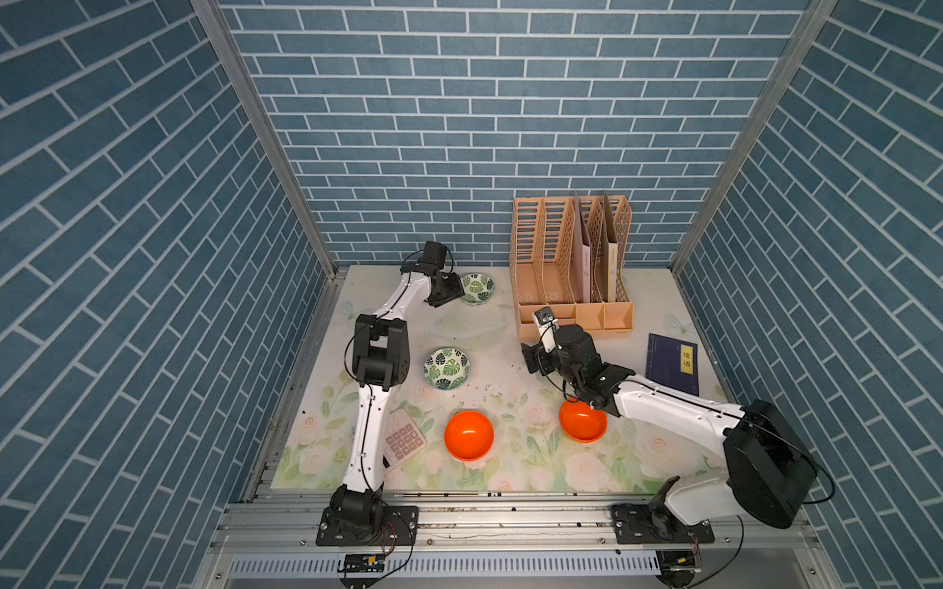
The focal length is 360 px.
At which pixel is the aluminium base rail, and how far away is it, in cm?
(251, 553), 72.7 cm
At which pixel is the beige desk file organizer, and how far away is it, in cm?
(562, 250), 117.1 cm
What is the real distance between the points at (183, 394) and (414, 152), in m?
0.726
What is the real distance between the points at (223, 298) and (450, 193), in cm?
61.1
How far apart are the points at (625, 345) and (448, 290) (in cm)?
53.4
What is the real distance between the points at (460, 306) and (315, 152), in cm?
57.6
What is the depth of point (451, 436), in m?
0.827
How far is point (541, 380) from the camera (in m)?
0.972
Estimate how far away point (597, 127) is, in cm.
90.1
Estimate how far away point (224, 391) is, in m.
0.768
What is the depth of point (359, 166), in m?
0.980
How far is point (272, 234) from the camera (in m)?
0.940
